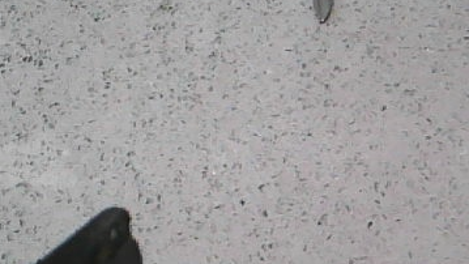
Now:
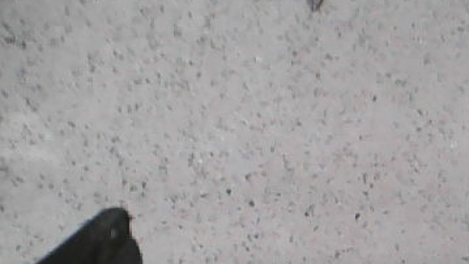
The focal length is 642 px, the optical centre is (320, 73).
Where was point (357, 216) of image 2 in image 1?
[369, 224]
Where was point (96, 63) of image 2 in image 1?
[110, 79]
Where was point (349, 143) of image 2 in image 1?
[360, 152]
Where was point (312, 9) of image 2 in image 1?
[320, 22]
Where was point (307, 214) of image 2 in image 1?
[320, 224]
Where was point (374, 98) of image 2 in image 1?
[383, 108]
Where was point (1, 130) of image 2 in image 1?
[20, 146]
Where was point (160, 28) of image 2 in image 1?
[172, 43]
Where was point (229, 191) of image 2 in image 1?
[242, 202]
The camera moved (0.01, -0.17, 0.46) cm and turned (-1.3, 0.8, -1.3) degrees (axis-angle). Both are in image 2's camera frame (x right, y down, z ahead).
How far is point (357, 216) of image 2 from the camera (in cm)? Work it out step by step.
Match in image 1: (369, 224)
Lens distortion: small
Without the rotation = (369, 224) rotated by (1.3, -0.8, 1.3) degrees = (357, 210)
Parallax in y = 210 - 216 = -6 px, too small to triangulate
Depth by eye ≈ 25.3 cm
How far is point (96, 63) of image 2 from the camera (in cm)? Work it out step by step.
Match in image 1: (110, 79)
Lens distortion: small
Without the rotation = (110, 79) rotated by (1.3, -0.8, 1.3) degrees = (100, 60)
Parallax in x = 100 - 96 = 4 px, too small to triangulate
Depth by eye ≈ 27.5 cm
